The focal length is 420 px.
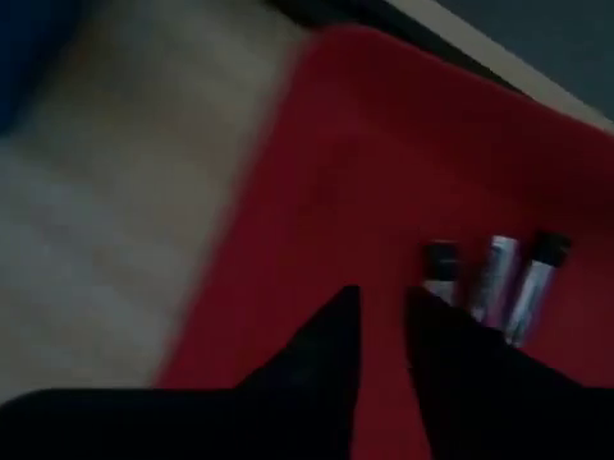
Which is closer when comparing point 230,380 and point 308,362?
point 308,362

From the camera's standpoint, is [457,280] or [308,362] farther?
[457,280]

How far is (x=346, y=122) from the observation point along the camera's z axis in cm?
16.6

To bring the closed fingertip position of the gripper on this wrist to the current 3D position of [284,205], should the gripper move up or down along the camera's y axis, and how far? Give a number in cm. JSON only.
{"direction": "up", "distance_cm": 2.9}

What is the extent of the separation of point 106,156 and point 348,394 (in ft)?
0.51

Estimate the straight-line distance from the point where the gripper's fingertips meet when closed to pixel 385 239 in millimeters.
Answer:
63

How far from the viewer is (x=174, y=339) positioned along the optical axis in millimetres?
175

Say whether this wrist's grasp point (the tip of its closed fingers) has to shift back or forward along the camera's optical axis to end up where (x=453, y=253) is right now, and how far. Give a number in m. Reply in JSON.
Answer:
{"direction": "forward", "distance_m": 0.049}

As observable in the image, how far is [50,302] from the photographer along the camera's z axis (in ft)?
0.59

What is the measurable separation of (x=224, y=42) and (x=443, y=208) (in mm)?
114

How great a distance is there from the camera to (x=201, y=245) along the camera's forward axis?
0.574ft

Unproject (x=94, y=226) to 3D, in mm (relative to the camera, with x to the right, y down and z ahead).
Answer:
(-88, -1, 179)

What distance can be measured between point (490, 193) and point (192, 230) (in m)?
0.12

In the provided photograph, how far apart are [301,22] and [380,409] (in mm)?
163

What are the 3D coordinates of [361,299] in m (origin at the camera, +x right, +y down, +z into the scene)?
(0.023, 0.029, 0.168)

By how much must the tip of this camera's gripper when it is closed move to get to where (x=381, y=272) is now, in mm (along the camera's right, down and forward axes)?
(11, -2, 60)

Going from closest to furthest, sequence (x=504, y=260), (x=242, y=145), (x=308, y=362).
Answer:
1. (x=308, y=362)
2. (x=504, y=260)
3. (x=242, y=145)

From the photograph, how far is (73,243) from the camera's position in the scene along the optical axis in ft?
0.59

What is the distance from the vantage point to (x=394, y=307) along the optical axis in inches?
6.56

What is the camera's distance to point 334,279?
0.552ft

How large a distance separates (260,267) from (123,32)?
0.11m

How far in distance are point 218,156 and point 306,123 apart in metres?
0.04

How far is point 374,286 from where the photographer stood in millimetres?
168

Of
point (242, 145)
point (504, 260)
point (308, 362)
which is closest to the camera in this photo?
point (308, 362)

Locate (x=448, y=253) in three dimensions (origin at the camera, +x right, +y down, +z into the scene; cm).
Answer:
(5.5, 0.9, 15.7)

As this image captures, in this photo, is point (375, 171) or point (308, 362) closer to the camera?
point (308, 362)

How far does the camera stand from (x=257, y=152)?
17.2cm
